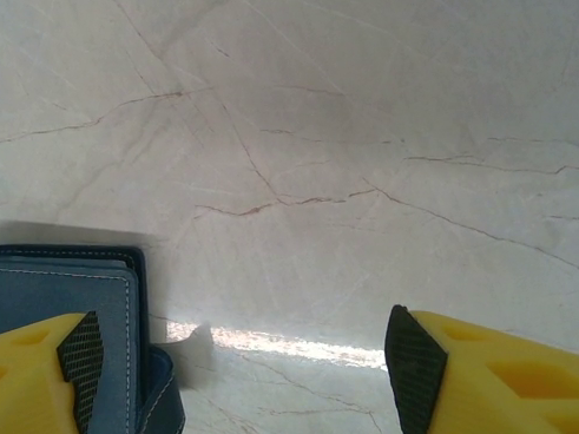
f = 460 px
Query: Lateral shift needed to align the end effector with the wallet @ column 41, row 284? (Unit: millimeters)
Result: left 79 mm
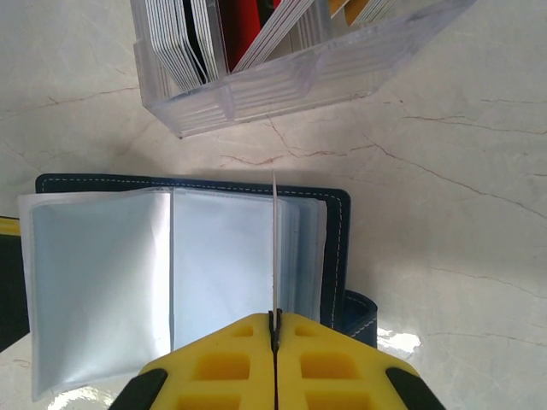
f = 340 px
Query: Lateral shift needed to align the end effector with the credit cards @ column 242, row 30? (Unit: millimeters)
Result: left 10 mm
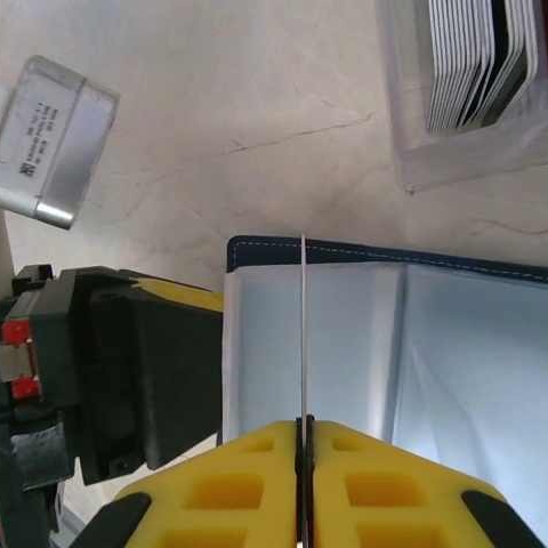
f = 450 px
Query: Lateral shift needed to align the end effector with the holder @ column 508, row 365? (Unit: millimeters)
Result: right 66 mm
